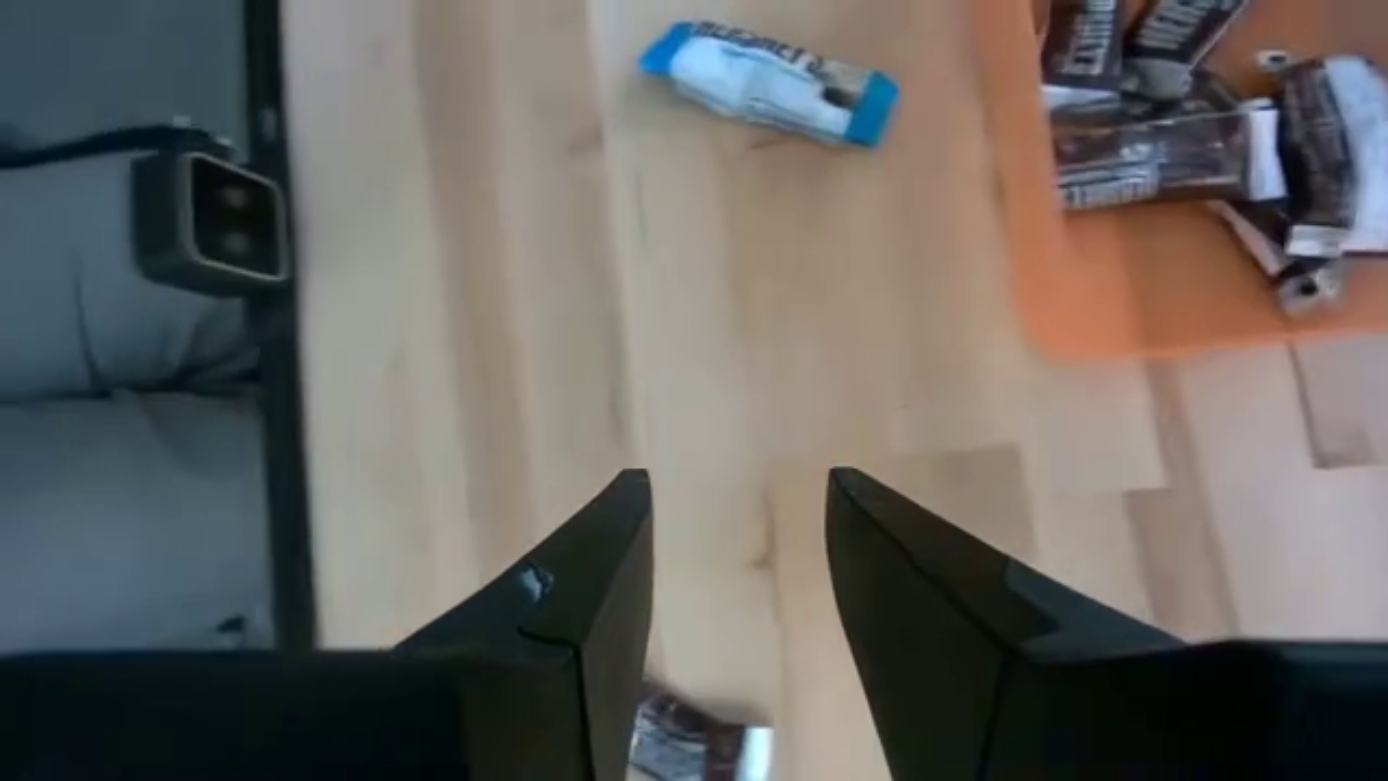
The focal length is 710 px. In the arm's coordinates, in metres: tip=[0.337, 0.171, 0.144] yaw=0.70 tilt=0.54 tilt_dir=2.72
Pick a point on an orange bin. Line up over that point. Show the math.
Orange bin: pixel (1139, 283)
Going straight down, the gripper lands at: (827, 486)
Offset right in the picture: about 0.106 m
Offset up in the picture: about 0.069 m
Picture right, in the arm's axes = (cos(yaw), sin(yaw)) = (cos(0.70), sin(0.70)) = (0.765, 0.644)
Picture up, in the arm's axes = (-sin(yaw), cos(yaw)) = (-0.644, 0.765)
Move = offset right * picture right + offset up * picture up = 0.106 * (0.765, 0.644) + 0.069 * (-0.644, 0.765) = (0.037, 0.121) m
New position = tip + move = (0.337, 0.171) + (0.037, 0.121) = (0.374, 0.292) m
Length of the move = sqrt(0.037^2 + 0.121^2) = 0.127 m
Lined up before moving (within 0.02 m)? 0.127 >= 0.02, so no
